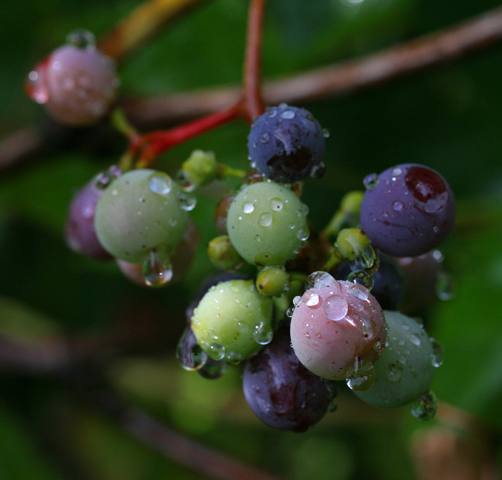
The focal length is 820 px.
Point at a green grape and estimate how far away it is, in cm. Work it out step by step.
Location: (401, 365)
Opposite edges: (388, 407), (414, 321)
Span in the image = √((414 - 388)² + (407 - 321)²) = 90 px
Real span ≈ 1.1 cm
Distance = focal length · real span / span in the image = 820 · 1.1 / 90 = 10.0 cm
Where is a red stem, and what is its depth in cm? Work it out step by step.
Location: (182, 133)
Opposite edges: (141, 153), (240, 108)
Span in the image = √((240 - 141)² + (153 - 108)²) = 109 px
Real span ≈ 1.6 cm
Distance = focal length · real span / span in the image = 820 · 1.6 / 109 = 12.0 cm
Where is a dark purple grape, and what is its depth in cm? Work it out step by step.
Location: (284, 388)
Opposite edges: (257, 354), (314, 423)
Span in the image = √((314 - 257)² + (423 - 354)²) = 89 px
Real span ≈ 1.1 cm
Distance = focal length · real span / span in the image = 820 · 1.1 / 89 = 10.1 cm
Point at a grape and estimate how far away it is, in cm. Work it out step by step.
Location: (338, 330)
Opposite edges: (323, 273), (361, 386)
Span in the image = √((361 - 323)² + (386 - 273)²) = 119 px
Real span ≈ 1.3 cm
Distance = focal length · real span / span in the image = 820 · 1.3 / 119 = 9.0 cm
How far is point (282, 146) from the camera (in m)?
0.099
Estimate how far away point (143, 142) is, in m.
0.119
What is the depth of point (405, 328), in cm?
9.9
